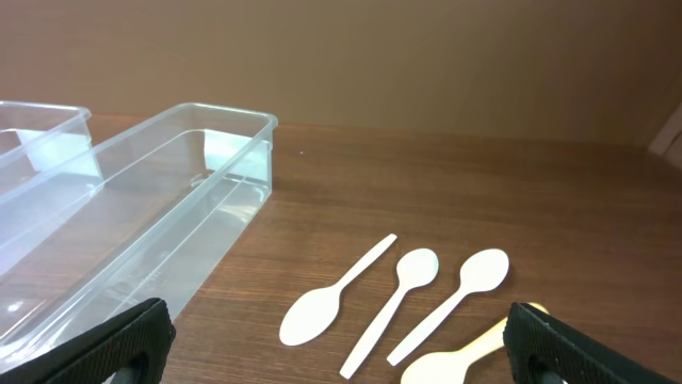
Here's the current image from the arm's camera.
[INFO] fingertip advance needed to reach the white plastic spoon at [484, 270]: 204 mm
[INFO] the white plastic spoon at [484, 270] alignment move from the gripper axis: right: 142 mm, then down: 140 mm
